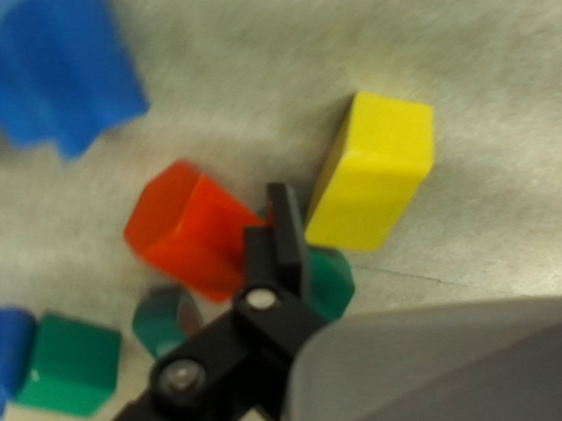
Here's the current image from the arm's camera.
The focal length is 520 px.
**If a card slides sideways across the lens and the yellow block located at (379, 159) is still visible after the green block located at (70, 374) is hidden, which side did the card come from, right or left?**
left

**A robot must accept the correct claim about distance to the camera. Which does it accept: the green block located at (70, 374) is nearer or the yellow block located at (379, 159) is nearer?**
the yellow block is nearer

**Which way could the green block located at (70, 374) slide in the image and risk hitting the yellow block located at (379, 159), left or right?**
right

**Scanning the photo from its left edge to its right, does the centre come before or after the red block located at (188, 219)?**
after

